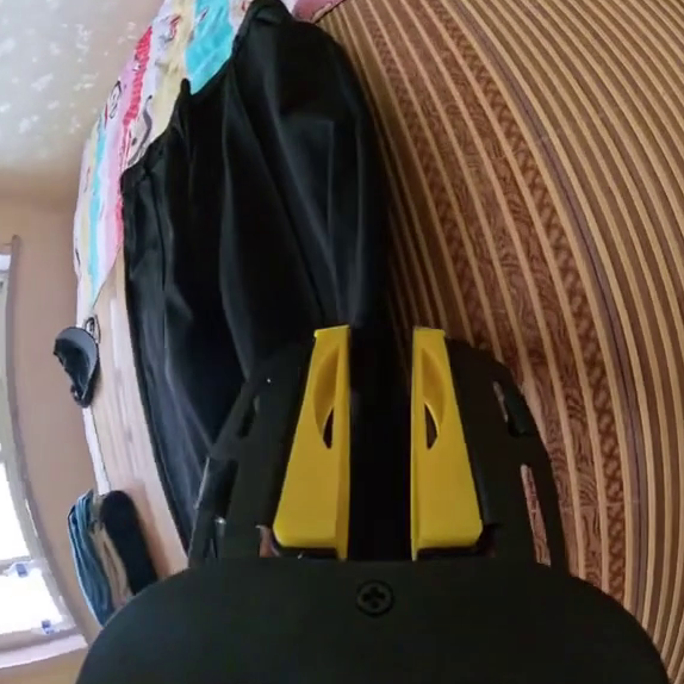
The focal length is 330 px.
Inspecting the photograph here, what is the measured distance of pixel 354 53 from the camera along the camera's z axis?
0.682 ft

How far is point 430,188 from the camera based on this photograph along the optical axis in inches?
7.06

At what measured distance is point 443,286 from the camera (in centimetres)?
17.9

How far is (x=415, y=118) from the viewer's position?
18.2cm

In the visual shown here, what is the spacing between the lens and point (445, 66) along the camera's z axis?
0.164 metres

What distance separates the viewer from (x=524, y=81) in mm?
132

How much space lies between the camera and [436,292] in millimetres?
182
